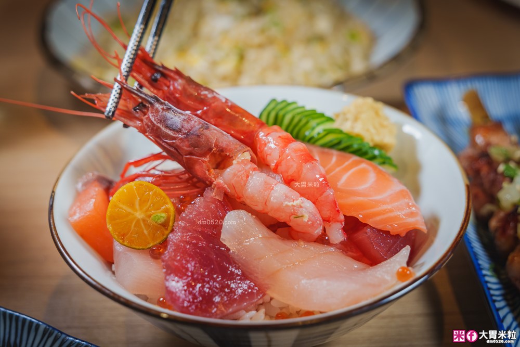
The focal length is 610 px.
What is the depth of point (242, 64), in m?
0.433
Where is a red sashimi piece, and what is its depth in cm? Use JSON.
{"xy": [204, 265], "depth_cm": 20.6}
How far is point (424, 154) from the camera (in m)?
0.262
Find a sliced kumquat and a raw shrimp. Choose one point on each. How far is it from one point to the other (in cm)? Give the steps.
Sliced kumquat: pixel (140, 215), depth ~ 21.9 cm
Raw shrimp: pixel (239, 129), depth ~ 24.0 cm
Difference in the image plane ~ 4.8 cm
Depth difference = 24.0 - 21.9 = 2.1 cm
Distance = sqrt(difference in the image plane**2 + depth difference**2) = sqrt(4.8**2 + 2.1**2) = 5.2 cm
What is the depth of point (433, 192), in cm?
24.7
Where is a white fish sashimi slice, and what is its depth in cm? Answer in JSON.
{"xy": [304, 266], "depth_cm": 20.9}
